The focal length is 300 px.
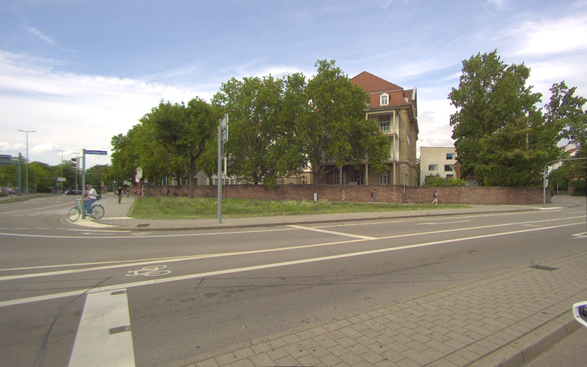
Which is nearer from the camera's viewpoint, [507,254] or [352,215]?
[507,254]

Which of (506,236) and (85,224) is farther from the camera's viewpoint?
(85,224)

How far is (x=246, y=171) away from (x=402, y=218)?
30.4 meters

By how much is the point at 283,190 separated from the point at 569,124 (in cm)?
3730

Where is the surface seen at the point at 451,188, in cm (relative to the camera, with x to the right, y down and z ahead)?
(1994, 33, 3853)

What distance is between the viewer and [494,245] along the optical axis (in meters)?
8.32

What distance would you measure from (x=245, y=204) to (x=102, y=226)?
1017cm

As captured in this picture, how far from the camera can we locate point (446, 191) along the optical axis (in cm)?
3861

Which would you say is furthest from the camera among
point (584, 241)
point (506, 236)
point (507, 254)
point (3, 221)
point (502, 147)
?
point (502, 147)

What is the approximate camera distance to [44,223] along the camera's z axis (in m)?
13.1

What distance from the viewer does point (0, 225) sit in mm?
12068

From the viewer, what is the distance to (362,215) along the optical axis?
61.3 feet

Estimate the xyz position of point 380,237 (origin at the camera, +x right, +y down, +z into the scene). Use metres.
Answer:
(2.88, 1.68, 10.20)

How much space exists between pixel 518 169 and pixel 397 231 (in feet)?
119

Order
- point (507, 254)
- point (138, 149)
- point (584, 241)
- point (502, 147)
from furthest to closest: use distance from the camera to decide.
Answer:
point (138, 149) → point (502, 147) → point (584, 241) → point (507, 254)

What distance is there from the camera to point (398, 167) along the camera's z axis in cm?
5116

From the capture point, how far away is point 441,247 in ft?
26.6

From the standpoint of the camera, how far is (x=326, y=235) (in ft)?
34.8

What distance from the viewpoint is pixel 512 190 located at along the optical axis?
40.3 meters

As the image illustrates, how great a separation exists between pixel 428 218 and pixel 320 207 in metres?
7.77

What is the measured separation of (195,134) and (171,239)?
2321cm

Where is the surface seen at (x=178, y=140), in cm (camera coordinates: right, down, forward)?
(-1113, -411, 2858)

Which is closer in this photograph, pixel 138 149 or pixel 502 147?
pixel 502 147
